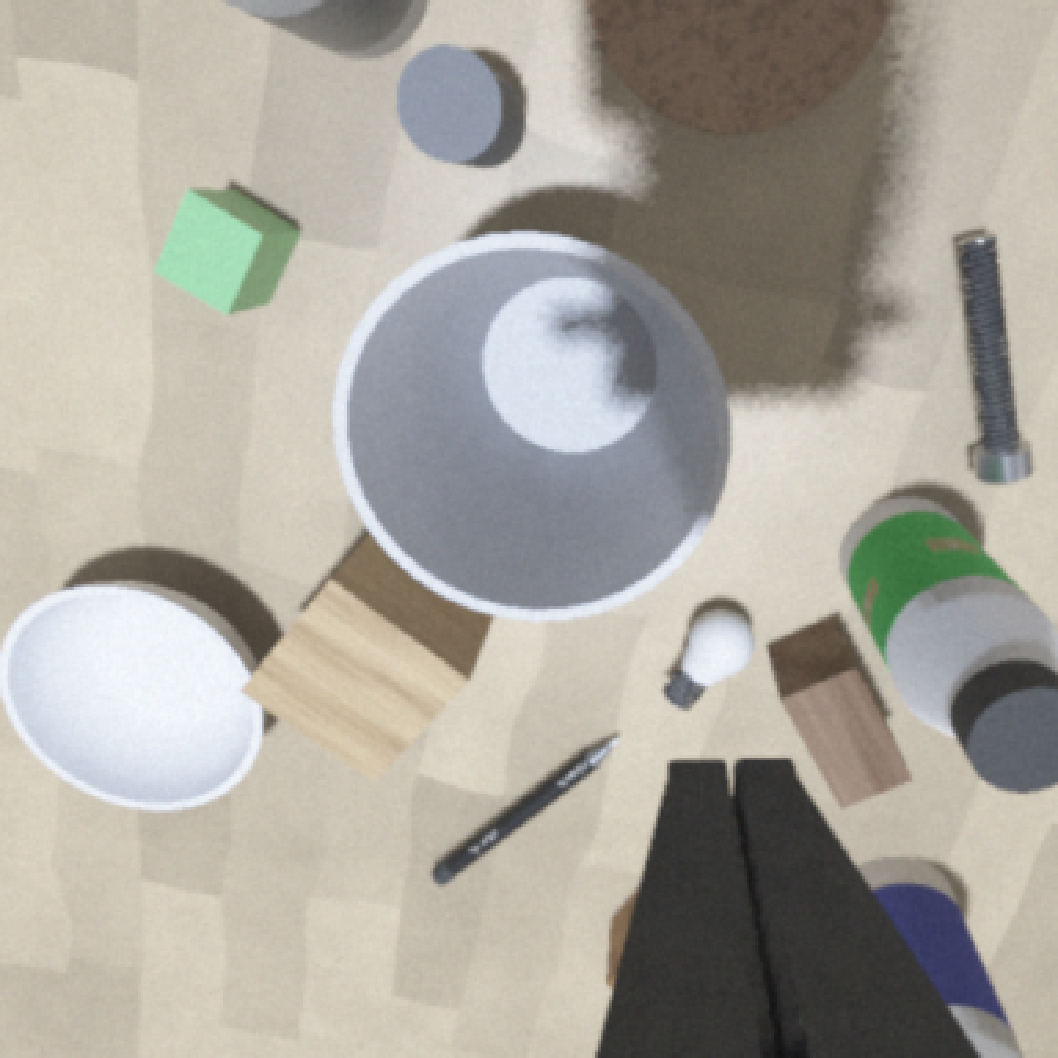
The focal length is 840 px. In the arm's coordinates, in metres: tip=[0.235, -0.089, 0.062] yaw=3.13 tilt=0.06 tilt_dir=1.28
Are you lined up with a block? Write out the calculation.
Block: pixel (836, 712)
Spot straight below the gripper: (695, 528)
Error right in the picture ≈ 0.050 m
Error up in the picture ≈ -0.091 m
Picture right, in the arm's axes = (cos(yaw), sin(yaw)) = (cos(3.13), sin(3.13)) = (-1.000, 0.012)
Picture up, in the arm's axes = (-sin(yaw), cos(yaw)) = (-0.012, -1.000)
Move = error right · picture right + error up · picture up = 0.050 · (-1.000, 0.012) + (-0.091) · (-0.012, -1.000) = (-0.049, 0.092) m
Target = tip + move = (0.235, -0.089) + (-0.049, 0.092) = (0.186, 0.003) m
Length of the move = √((-0.049)² + 0.092²) = 0.104 m
Lined up (within 0.02 m)? 0.104 ≥ 0.02, so no
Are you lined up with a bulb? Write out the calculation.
Bulb: pixel (709, 657)
Spot straight below the gripper: (695, 528)
Error right in the picture ≈ 0.008 m
Error up in the picture ≈ -0.078 m
Picture right, in the arm's axes = (cos(yaw), sin(yaw)) = (cos(3.13), sin(3.13)) = (-1.000, 0.012)
Picture up, in the arm's axes = (-sin(yaw), cos(yaw)) = (-0.012, -1.000)
Move = error right · picture right + error up · picture up = 0.008 · (-1.000, 0.012) + (-0.078) · (-0.012, -1.000) = (-0.007, 0.078) m
Target = tip + move = (0.235, -0.089) + (-0.007, 0.078) = (0.228, -0.011) m
Length of the move = √((-0.007)² + 0.078²) = 0.078 m
Lined up (within 0.02 m)? 0.078 ≥ 0.02, so no
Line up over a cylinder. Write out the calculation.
Cylinder: pixel (458, 108)
Spot straight below the gripper: (695, 528)
Error right in the picture ≈ -0.058 m
Error up in the picture ≈ 0.096 m
Picture right, in the arm's axes = (cos(yaw), sin(yaw)) = (cos(3.13), sin(3.13)) = (-1.000, 0.012)
Picture up, in the arm's axes = (-sin(yaw), cos(yaw)) = (-0.012, -1.000)
Move = error right · picture right + error up · picture up = -0.058 · (-1.000, 0.012) + 0.096 · (-0.012, -1.000) = (0.057, -0.097) m
Target = tip + move = (0.235, -0.089) + (0.057, -0.097) = (0.292, -0.186) m
Length of the move = √(0.057² + (-0.097)²) = 0.113 m
Lined up before moving (within 0.02 m)? 0.113 ≥ 0.02, so no
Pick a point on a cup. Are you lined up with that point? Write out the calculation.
Cup: pixel (533, 425)
Spot straight below the gripper: (695, 528)
Error right in the picture ≈ -0.051 m
Error up in the picture ≈ 0.002 m
Picture right, in the arm's axes = (cos(yaw), sin(yaw)) = (cos(3.13), sin(3.13)) = (-1.000, 0.012)
Picture up, in the arm's axes = (-sin(yaw), cos(yaw)) = (-0.012, -1.000)
Move = error right · picture right + error up · picture up = -0.051 · (-1.000, 0.012) + 0.002 · (-0.012, -1.000) = (0.051, -0.003) m
Target = tip + move = (0.235, -0.089) + (0.051, -0.003) = (0.286, -0.092) m
Length of the move = √(0.051² + (-0.003)²) = 0.051 m
Lined up (within 0.02 m)? 0.051 ≥ 0.02, so no
